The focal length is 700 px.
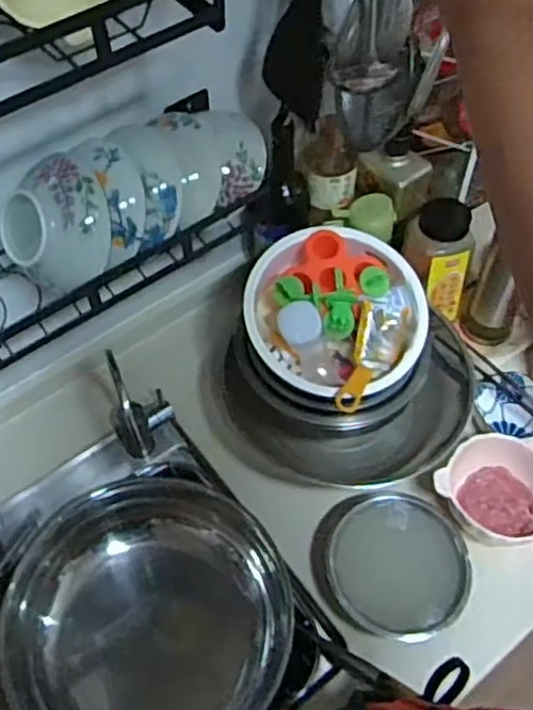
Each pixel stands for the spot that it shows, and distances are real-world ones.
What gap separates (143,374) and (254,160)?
14.97 inches

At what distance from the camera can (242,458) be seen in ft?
2.937

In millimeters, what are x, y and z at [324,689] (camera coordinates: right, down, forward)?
(58, 343, 762)

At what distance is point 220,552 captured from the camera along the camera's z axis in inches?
31.99

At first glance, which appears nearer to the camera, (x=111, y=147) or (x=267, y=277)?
(x=111, y=147)

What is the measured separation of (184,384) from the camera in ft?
3.164

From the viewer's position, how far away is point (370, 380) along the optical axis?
0.784m

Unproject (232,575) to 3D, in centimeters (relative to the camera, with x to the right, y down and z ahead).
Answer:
(-4.0, 24.6, 81.3)

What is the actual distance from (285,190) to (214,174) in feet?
0.695

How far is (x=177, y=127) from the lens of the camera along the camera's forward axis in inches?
26.70

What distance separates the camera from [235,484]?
0.894 m

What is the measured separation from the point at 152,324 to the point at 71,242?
362 mm

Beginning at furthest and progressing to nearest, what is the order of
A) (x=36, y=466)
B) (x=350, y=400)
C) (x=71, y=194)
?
(x=36, y=466), (x=350, y=400), (x=71, y=194)

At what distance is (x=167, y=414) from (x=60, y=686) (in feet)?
1.044

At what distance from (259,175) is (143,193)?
13.3 centimetres

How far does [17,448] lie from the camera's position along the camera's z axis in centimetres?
92.6

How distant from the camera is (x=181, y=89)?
0.747m

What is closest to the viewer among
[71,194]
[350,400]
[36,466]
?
[71,194]

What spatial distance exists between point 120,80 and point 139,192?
0.440ft

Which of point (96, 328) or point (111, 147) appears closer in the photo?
point (111, 147)

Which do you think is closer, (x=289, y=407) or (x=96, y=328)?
(x=289, y=407)

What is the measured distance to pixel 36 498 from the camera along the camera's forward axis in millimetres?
893

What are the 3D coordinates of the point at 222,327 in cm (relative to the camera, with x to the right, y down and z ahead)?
(-6.5, -4.1, 99.9)
